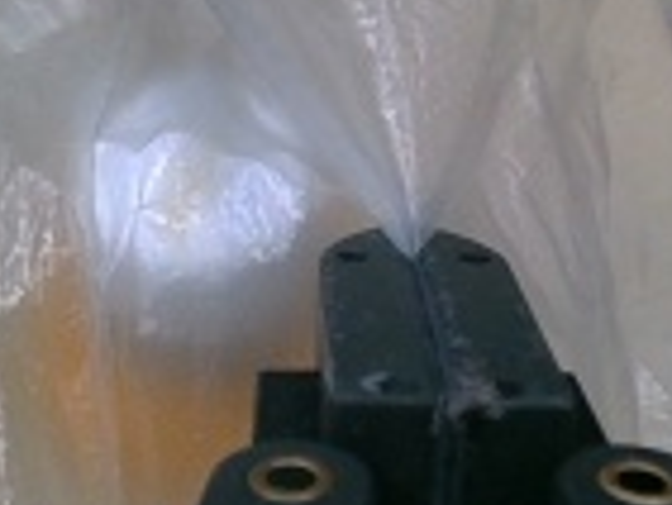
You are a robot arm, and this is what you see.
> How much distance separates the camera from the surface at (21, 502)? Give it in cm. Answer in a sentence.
The estimated depth of the surface at (21, 502) from the camera is 12.3cm.
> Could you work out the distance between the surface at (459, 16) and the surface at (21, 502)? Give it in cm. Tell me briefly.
The surface at (459, 16) and the surface at (21, 502) are 8.0cm apart.
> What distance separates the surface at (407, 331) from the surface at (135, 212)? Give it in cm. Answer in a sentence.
Going straight from the surface at (407, 331) to the surface at (135, 212) covers 5.3cm.
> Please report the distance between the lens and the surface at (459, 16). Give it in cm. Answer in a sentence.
The camera sees the surface at (459, 16) at a depth of 13.1cm.
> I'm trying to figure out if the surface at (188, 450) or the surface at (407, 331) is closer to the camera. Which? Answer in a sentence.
Looking at the surface at (188, 450) and the surface at (407, 331), the camera sits closer to the surface at (407, 331).
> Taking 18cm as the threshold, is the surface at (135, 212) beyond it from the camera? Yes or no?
no
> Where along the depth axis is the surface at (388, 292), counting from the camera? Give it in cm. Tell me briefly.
The surface at (388, 292) sits 9.5cm from the camera.
